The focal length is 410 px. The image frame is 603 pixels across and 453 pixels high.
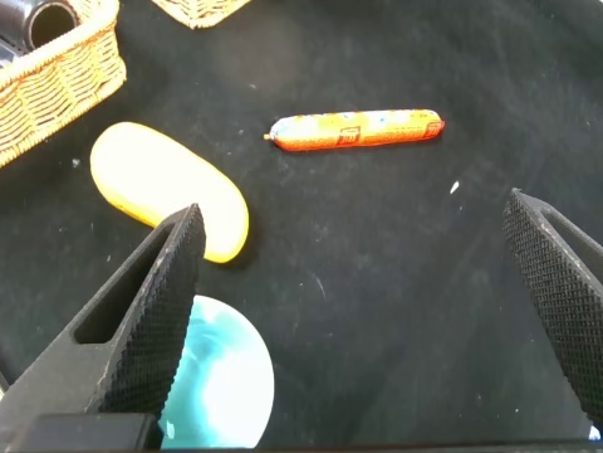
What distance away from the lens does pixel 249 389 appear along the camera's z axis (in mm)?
192

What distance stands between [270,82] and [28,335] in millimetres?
266

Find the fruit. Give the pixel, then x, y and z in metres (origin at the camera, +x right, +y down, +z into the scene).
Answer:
(172, 189), at (-0.082, -0.024, 0.264)

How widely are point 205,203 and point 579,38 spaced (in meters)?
0.562

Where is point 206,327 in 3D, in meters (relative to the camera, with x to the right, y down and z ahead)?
(-0.052, 0.056, 0.229)

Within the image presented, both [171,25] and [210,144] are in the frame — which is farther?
[171,25]

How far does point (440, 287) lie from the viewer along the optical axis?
12.84 inches

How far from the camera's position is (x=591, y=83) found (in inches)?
19.31

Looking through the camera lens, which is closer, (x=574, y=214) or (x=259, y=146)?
(x=259, y=146)

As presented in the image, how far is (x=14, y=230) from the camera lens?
0.268m

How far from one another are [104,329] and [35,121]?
26.2cm

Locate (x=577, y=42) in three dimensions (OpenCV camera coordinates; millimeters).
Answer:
(369, -246, 519)

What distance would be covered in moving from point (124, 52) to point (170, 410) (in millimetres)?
281

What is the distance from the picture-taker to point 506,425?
0.963 ft

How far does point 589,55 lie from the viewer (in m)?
0.514

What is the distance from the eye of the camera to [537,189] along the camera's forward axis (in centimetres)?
39.7

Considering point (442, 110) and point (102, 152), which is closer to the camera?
point (102, 152)

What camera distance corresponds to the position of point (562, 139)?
0.437 meters
